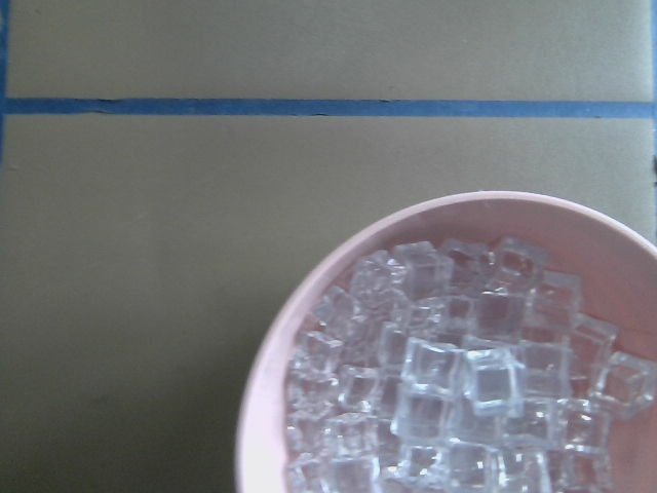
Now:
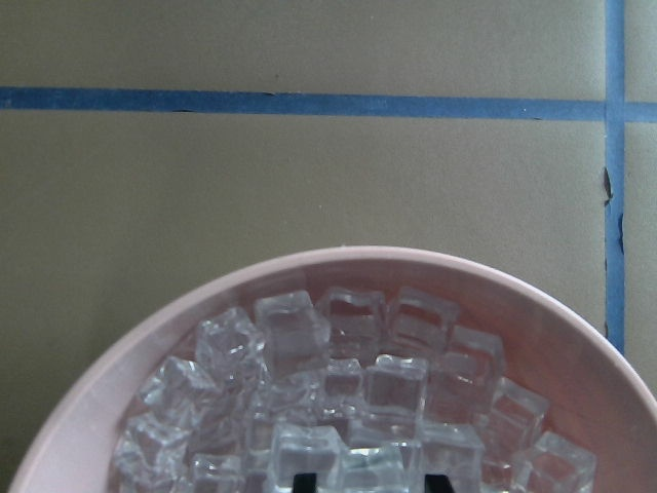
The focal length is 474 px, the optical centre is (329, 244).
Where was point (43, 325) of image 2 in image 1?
[214, 277]
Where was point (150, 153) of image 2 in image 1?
[294, 147]
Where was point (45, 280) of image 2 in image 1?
[216, 243]
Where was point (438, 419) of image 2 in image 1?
[531, 339]
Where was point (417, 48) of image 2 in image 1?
[499, 63]
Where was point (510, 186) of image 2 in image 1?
[577, 171]
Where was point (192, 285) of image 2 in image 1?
[325, 247]
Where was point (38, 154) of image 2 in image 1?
[212, 148]
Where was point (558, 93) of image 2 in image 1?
[615, 97]
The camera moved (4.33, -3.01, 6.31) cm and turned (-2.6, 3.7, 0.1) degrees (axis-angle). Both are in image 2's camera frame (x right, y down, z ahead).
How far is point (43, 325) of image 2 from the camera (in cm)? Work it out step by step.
Match in image 1: (214, 277)
Lens distortion: small
With the camera's turn undone = (214, 277) rotated by (2.6, -3.7, -0.1) degrees = (181, 256)
Shift in x = 181 - 43 = 138 px
Pixels from centre = 181 - 329 = -148 px
Depth = (focal length * move right - pixels from centre * move ahead) / shift = (474 * 4.33 - (-148) * 6.31) / 138 = (2052.42 - (-933.88)) / 138 = 2986.3 / 138 = 21.6 cm
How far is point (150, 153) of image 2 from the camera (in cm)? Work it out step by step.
Match in image 1: (294, 147)
Lens distortion: small
With the camera's turn undone = (294, 147) rotated by (2.6, -3.7, -0.1) degrees = (262, 124)
Shift in x = 262 - 150 = 112 px
Pixels from centre = 262 - 329 = -67 px
Depth = (focal length * move right - pixels from centre * move ahead) / shift = (474 * 4.33 - (-67) * 6.31) / 112 = (2052.42 - (-422.77)) / 112 = 2475.19 / 112 = 22.1 cm
